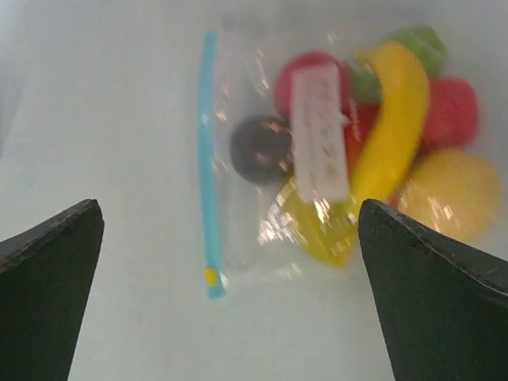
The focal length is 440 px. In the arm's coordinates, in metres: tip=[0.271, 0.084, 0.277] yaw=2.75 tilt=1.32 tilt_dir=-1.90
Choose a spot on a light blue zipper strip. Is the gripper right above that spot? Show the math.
Light blue zipper strip: at (211, 38)
Spot straight below the gripper: (305, 301)
Offset right in the image ≈ -0.087 m
Offset up in the image ≈ 0.293 m
Image right, in the arm's axes = (cos(yaw), sin(yaw)) = (cos(2.75), sin(2.75)) = (-0.924, 0.382)
Image up, in the arm's axes = (-sin(yaw), cos(yaw)) = (-0.382, -0.924)
Move = offset right * image right + offset up * image up = -0.087 * (-0.924, 0.382) + 0.293 * (-0.382, -0.924) = (-0.032, -0.304) m
New position = tip + move = (0.271, 0.084) + (-0.032, -0.304) = (0.239, -0.220) m
Length of the move = sqrt((-0.032)^2 + (-0.304)^2) = 0.306 m
Lined up (within 0.02 m)? 0.306 >= 0.02, so no
